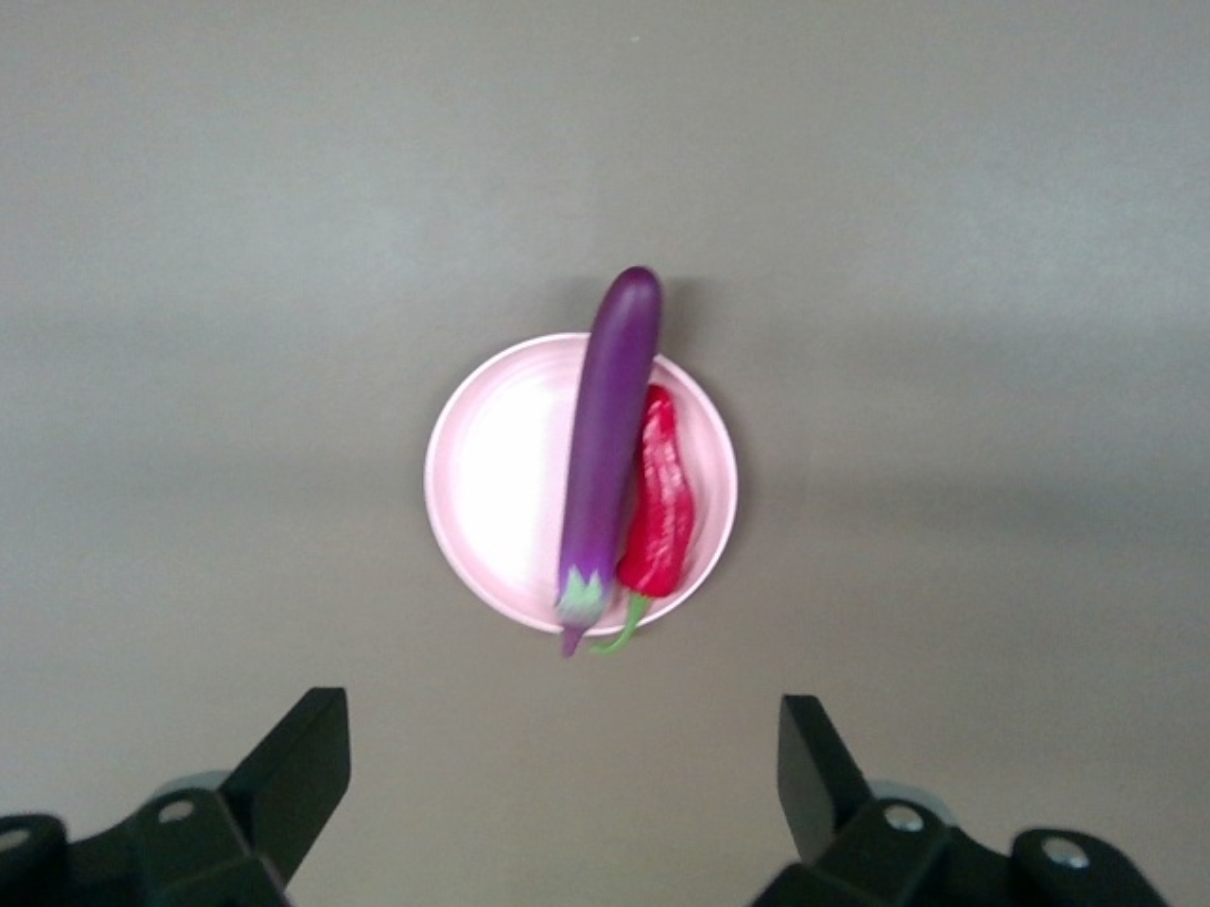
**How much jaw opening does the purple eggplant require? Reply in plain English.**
About 3.8 cm.

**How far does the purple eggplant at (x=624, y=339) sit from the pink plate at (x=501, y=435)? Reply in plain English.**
They're about 12.7 cm apart.

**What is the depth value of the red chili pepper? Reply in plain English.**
I'd say 44.8 cm.

